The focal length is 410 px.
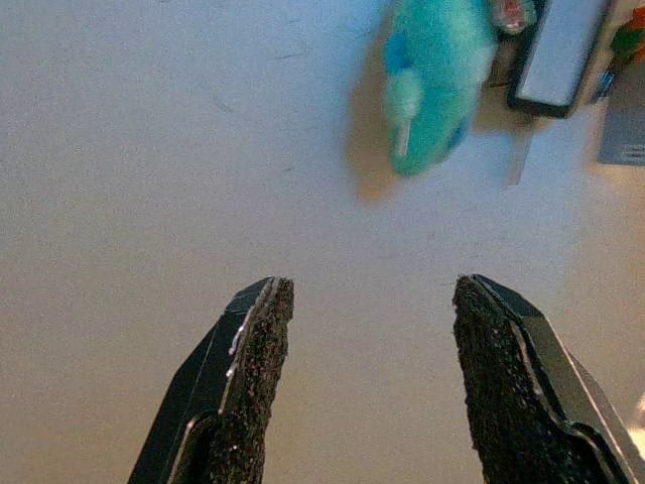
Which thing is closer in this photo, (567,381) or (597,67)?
(567,381)

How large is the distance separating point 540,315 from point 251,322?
58 mm

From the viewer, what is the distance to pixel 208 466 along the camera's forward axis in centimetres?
6.4

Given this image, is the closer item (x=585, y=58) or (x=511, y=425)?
(x=511, y=425)

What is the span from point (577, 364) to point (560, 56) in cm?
16.1

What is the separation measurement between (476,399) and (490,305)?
22 mm

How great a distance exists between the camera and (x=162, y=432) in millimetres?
65

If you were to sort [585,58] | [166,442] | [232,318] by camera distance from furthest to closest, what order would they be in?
[585,58]
[232,318]
[166,442]

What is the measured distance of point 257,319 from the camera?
0.086 m

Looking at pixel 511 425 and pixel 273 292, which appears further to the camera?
pixel 273 292

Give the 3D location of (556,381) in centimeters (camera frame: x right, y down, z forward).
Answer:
(3.9, 2.4, 6.8)

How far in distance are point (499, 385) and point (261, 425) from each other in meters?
0.050

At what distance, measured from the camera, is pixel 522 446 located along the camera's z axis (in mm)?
71

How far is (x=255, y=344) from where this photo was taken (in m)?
0.084

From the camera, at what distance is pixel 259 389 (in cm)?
8.5

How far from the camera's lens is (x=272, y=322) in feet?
0.313

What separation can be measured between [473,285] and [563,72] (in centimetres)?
14.3

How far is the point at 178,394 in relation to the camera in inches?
2.79

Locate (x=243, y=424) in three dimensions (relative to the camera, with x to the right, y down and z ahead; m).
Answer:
(-0.015, 0.034, 0.077)

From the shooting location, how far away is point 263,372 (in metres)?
0.089

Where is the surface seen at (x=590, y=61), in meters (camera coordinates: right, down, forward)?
(0.120, -0.082, 0.185)

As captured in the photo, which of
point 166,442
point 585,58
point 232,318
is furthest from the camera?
point 585,58
